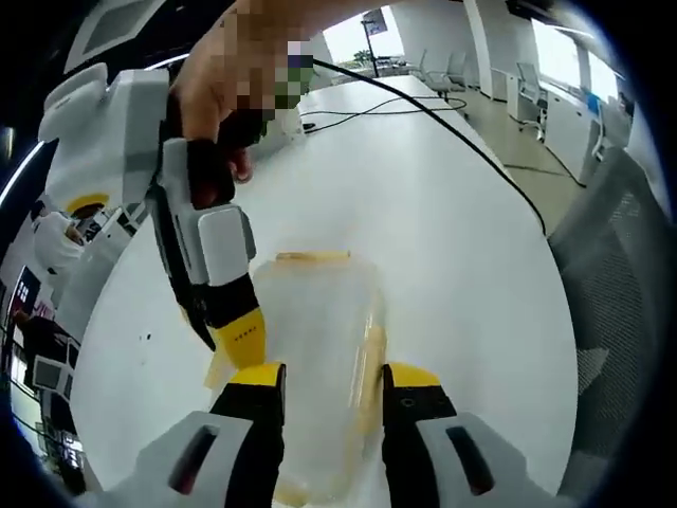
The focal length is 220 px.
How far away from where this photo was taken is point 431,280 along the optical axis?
0.688ft

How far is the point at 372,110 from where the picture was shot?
0.609m

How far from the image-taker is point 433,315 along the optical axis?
0.187 m

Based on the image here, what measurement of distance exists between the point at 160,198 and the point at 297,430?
20.5 centimetres

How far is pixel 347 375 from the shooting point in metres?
0.177

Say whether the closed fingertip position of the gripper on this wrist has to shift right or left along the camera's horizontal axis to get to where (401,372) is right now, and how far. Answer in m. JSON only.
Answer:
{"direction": "right", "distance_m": 0.034}

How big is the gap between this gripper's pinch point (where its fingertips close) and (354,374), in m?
0.073

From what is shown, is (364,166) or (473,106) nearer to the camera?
(364,166)

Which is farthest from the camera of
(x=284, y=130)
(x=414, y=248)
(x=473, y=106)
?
(x=473, y=106)

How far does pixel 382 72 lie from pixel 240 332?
2934mm

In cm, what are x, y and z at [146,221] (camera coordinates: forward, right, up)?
(67.2, -78.1, 16.5)

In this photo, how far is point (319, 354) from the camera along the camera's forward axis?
0.196 m

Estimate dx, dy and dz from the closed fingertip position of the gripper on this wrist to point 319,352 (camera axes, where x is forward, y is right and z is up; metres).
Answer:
(0.072, -0.012, -0.034)

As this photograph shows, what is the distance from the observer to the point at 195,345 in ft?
0.778

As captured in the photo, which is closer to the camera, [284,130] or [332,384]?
[332,384]

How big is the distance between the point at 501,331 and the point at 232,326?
21.2 centimetres

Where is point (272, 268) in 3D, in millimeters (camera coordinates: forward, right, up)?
(279, -80, -9)

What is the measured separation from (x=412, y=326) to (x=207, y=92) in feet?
0.725

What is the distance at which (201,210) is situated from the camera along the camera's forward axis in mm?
81

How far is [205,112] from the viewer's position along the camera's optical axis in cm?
7.1

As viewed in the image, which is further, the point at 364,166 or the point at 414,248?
the point at 364,166

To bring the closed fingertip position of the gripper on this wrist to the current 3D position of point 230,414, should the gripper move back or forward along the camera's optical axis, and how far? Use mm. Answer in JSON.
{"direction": "back", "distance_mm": 69}

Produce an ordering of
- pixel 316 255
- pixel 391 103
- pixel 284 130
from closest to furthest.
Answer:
pixel 316 255, pixel 284 130, pixel 391 103

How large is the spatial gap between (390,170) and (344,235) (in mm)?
160

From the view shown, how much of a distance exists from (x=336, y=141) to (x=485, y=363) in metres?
0.529

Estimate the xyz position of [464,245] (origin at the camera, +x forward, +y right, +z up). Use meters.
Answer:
(0.222, 0.146, 0.019)

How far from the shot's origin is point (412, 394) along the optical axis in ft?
0.240
